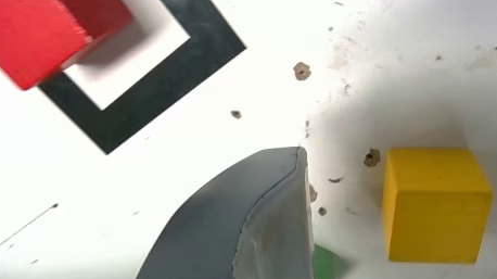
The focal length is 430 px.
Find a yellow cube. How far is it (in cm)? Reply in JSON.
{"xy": [435, 204], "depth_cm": 17.5}
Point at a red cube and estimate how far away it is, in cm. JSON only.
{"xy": [34, 0], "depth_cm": 14.8}
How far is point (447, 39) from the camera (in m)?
0.182
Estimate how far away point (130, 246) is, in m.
0.258
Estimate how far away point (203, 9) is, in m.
0.182
